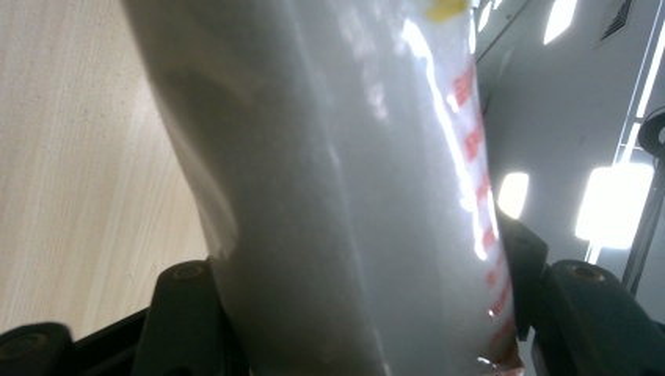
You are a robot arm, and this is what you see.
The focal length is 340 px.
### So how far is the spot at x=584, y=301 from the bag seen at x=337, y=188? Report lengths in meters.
0.051 m or so.

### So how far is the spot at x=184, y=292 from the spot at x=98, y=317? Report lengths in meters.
0.233 m or so.

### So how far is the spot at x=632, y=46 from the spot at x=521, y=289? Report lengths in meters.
2.099 m or so.

